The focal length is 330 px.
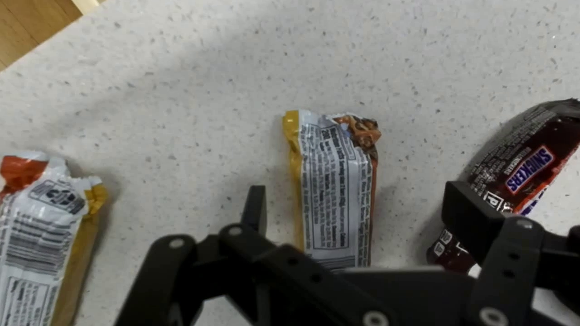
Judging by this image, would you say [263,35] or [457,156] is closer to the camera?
[263,35]

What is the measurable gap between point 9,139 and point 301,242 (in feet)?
0.51

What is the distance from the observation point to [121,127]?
16.6cm

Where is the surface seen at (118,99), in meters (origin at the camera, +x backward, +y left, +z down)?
(-0.161, 0.085, -0.029)

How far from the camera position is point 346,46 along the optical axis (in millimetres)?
163

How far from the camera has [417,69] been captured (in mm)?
171

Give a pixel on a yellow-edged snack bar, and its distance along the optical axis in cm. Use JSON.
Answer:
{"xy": [337, 190], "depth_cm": 16.4}

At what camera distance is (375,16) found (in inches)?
6.24

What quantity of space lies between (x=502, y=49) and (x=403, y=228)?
0.377ft

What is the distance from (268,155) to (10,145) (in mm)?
128

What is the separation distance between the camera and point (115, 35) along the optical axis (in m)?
0.15

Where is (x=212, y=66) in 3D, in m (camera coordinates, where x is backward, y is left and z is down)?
(-0.160, 0.039, -0.045)

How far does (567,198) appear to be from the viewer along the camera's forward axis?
0.21 metres

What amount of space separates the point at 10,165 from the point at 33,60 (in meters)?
0.05

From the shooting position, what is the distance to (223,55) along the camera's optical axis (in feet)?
0.52

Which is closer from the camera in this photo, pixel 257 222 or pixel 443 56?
pixel 257 222

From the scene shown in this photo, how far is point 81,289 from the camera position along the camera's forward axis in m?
0.20

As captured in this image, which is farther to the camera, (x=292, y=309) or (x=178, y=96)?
(x=178, y=96)
